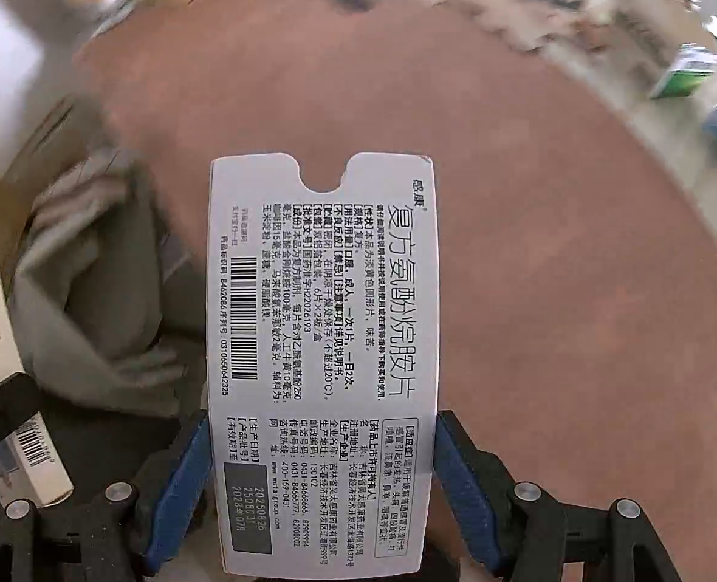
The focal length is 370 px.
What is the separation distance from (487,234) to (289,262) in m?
0.12

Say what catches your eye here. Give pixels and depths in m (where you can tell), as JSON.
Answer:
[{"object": "green-and-white box", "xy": [686, 72]}, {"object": "barcode", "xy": [245, 319], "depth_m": 0.108}]

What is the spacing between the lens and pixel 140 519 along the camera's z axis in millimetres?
61

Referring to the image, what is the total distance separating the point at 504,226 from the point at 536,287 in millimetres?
36

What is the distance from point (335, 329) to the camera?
111mm

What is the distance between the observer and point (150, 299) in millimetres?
633

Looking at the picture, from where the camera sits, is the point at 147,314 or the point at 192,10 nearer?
the point at 192,10

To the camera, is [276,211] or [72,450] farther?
[72,450]

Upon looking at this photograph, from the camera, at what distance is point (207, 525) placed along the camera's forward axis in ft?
2.91

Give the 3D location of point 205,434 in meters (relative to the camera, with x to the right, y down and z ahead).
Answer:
(-0.046, 0.043, 0.101)

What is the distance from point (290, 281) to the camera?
0.361ft

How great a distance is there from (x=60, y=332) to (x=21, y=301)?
97 mm

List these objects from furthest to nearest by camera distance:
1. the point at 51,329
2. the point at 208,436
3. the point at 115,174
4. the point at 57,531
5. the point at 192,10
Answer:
1. the point at 115,174
2. the point at 51,329
3. the point at 192,10
4. the point at 208,436
5. the point at 57,531

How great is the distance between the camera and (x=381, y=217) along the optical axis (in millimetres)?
118

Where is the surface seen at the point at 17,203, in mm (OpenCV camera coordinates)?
(-637, -185, 477)

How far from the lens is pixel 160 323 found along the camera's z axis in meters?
0.65

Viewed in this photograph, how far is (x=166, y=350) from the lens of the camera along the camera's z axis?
92.4cm

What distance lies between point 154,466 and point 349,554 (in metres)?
0.07
